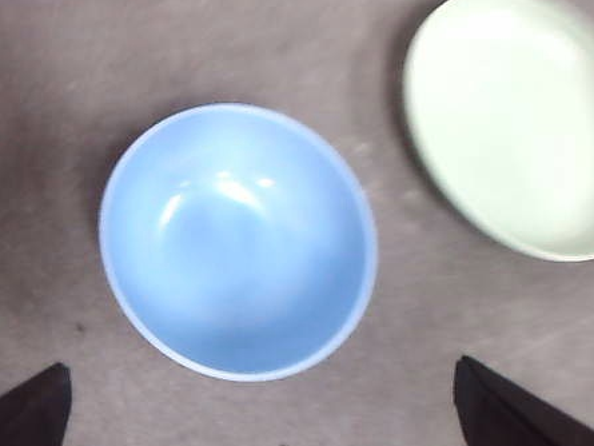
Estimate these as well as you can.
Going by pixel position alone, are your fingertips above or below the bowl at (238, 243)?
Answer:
Below.
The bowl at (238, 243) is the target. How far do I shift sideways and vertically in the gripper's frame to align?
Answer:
Left: 1.6cm / down: 5.4cm.
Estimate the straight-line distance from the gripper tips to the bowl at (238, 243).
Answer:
21.8cm.
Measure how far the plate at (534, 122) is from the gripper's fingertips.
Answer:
38.4cm.
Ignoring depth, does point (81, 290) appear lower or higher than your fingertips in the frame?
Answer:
Higher.
